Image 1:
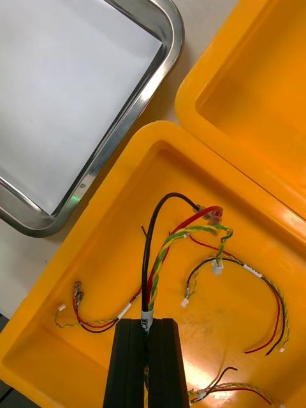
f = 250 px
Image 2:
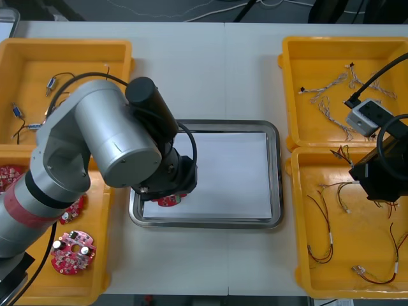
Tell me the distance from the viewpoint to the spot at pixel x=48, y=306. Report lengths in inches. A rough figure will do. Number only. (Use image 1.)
12
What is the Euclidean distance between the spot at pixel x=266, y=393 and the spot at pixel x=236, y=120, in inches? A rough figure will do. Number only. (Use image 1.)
13
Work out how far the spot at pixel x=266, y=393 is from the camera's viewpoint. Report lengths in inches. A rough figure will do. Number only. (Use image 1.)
12
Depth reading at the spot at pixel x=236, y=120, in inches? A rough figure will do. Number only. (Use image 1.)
10
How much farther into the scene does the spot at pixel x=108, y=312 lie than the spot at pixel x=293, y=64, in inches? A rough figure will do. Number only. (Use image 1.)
3
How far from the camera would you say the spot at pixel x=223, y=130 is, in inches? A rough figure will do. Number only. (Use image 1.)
10
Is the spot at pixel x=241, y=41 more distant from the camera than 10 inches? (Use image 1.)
nope
